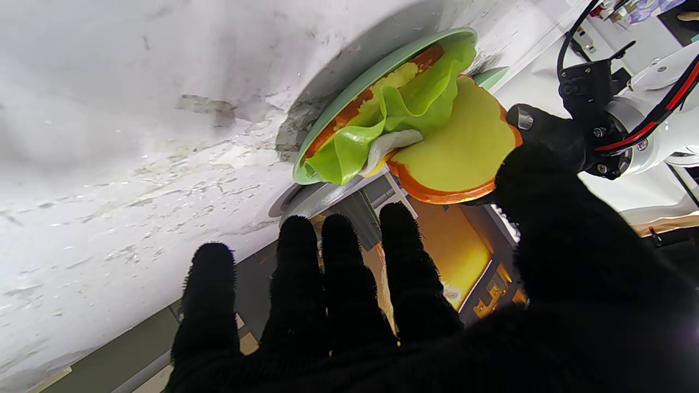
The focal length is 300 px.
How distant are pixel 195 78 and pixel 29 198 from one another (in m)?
0.07

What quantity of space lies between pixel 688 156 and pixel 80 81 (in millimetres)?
446

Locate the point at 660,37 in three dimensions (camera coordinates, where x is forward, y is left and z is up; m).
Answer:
(2.819, -2.997, 1.533)

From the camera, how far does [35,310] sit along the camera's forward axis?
189 mm

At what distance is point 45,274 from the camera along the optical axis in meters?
0.16

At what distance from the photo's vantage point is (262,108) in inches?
6.22

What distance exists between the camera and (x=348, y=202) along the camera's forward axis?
0.82 m

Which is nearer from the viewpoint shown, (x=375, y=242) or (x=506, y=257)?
(x=375, y=242)

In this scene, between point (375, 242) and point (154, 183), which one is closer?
point (154, 183)

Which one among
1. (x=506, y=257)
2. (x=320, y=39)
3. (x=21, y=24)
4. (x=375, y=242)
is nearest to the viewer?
(x=21, y=24)

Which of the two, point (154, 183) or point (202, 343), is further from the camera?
point (154, 183)

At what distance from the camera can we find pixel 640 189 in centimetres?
164.8

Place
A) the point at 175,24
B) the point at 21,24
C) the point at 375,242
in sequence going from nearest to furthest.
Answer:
1. the point at 21,24
2. the point at 175,24
3. the point at 375,242

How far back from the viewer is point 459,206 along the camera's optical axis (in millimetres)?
1156

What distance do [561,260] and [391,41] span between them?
0.17 meters

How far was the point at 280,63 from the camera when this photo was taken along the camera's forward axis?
0.442 feet

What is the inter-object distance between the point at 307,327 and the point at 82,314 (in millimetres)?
281

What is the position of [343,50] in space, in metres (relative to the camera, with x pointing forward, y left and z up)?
(0.159, 0.005, 0.077)

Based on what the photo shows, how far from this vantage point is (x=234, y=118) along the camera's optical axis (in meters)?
0.15

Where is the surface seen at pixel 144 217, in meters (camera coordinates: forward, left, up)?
(0.178, 0.125, -0.013)

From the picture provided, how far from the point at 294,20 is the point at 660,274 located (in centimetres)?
13.1

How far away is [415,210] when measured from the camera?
0.99 metres

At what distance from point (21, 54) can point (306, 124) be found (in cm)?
15.3
